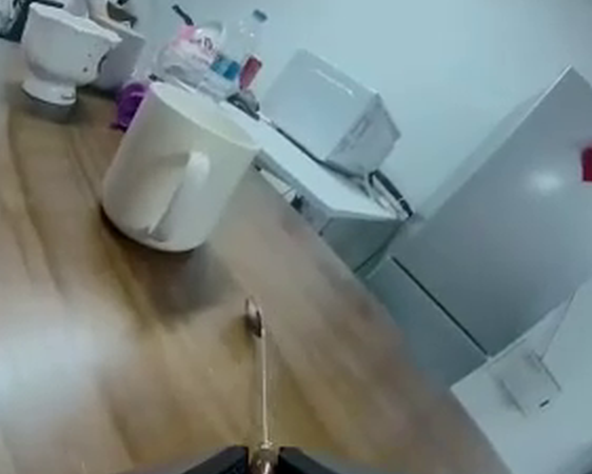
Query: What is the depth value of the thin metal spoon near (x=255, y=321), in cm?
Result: The depth is 21.4 cm.
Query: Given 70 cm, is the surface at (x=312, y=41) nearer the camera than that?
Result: No
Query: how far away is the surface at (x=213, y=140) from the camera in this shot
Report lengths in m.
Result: Approximately 0.173 m.
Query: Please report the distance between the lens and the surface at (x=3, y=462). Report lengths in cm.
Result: Close to 6.3 cm.
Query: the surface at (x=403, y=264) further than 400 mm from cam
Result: Yes
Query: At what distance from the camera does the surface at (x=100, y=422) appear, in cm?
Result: Around 9.8 cm.
